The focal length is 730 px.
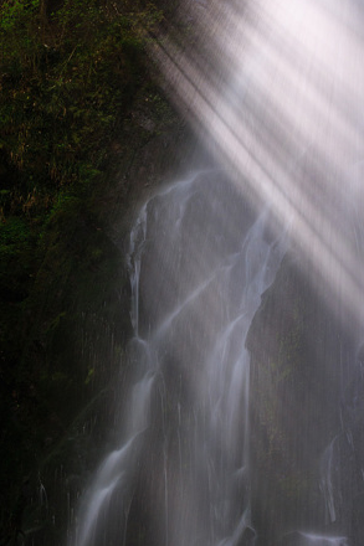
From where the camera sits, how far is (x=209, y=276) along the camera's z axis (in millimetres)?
10410

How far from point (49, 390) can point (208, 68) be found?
622cm

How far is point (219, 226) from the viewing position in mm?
10758

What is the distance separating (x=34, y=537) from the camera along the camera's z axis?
30.0 ft

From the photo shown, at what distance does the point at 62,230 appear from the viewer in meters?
11.4

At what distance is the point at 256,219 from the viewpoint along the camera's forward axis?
34.5 feet

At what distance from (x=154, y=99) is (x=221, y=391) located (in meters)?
5.75

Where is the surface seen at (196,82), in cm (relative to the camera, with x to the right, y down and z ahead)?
(26, -332, 1263)

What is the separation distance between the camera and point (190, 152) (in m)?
11.9

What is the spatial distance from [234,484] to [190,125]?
6.10 metres

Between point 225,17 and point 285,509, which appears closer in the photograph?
point 285,509

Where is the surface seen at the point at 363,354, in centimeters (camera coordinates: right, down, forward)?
(209, 94, 833)

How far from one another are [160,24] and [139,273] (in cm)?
539

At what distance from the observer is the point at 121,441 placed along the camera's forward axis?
9.66 meters

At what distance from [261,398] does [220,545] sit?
69.2 inches

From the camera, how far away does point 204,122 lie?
12070mm

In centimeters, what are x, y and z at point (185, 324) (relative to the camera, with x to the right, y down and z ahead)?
(5, 72, 1019)

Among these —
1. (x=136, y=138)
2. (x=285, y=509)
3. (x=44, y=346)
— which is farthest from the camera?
(x=136, y=138)

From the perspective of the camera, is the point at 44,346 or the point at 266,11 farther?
the point at 266,11

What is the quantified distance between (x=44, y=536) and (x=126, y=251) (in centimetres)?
423

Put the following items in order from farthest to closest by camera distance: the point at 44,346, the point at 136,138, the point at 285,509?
the point at 136,138, the point at 44,346, the point at 285,509

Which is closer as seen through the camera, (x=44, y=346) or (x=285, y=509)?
(x=285, y=509)

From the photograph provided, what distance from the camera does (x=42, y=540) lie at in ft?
30.0
